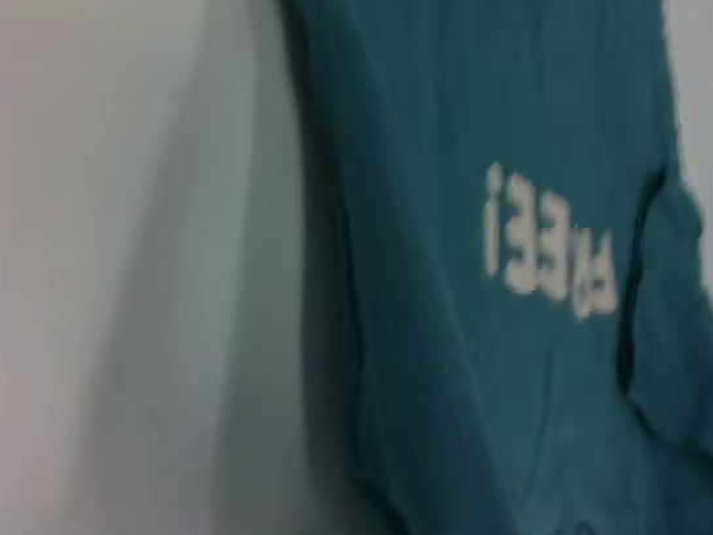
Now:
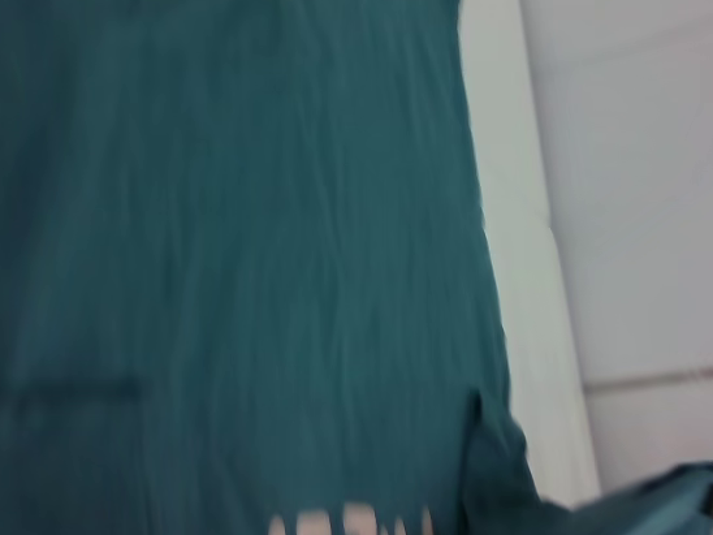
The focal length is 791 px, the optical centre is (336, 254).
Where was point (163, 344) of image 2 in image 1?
[419, 42]
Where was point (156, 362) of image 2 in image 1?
[414, 55]
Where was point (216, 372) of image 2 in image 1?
[455, 87]
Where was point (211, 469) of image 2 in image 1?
[451, 167]
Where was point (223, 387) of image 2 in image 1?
[459, 102]
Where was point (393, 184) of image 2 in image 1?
out of view
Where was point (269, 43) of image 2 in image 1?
out of view
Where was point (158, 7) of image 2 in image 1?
out of view
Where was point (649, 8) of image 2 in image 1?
out of view
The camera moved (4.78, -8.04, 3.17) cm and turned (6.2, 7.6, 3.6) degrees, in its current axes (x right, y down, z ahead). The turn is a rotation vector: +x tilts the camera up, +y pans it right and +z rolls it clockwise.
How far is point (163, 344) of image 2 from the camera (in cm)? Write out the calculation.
Same point in image 1: (419, 42)
Lens distortion: small
Without the rotation = (419, 42) rotated by (-6.2, -7.6, -3.6) degrees = (303, 131)
Parallax in y = 131 - 344 = -213 px
Pixels from centre = 131 - 254 = -123 px
Depth = (focal length * move down - pixels from centre * move ahead) / parallax = (791 * (-8.04) - (-123) * 3.17) / (-213) = (-6359.64 - (-389.91)) / (-213) = -5969.73 / (-213) = 28.0 cm
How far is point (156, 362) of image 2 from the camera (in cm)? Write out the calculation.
Same point in image 1: (414, 55)
Lens distortion: small
Without the rotation = (414, 55) rotated by (-6.2, -7.6, -3.6) degrees = (299, 143)
Parallax in y = 143 - 362 = -219 px
Pixels from centre = 143 - 254 = -111 px
Depth = (focal length * move down - pixels from centre * move ahead) / parallax = (791 * (-8.04) - (-111) * 3.17) / (-219) = (-6359.64 - (-351.87)) / (-219) = -6007.77 / (-219) = 27.4 cm
